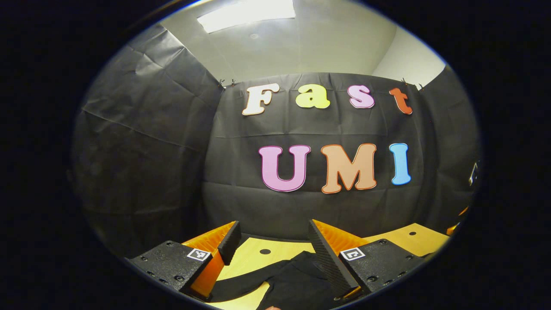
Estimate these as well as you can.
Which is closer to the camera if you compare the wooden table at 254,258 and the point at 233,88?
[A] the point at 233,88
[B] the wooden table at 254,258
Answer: B
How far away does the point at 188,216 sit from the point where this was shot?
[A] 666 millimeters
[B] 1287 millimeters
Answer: A
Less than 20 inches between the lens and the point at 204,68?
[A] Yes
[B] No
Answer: B
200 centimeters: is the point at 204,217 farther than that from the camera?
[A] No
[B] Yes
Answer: A
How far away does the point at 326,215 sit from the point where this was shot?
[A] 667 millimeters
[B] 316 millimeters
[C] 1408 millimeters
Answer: A
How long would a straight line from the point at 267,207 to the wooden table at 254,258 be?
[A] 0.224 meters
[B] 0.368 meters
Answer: B
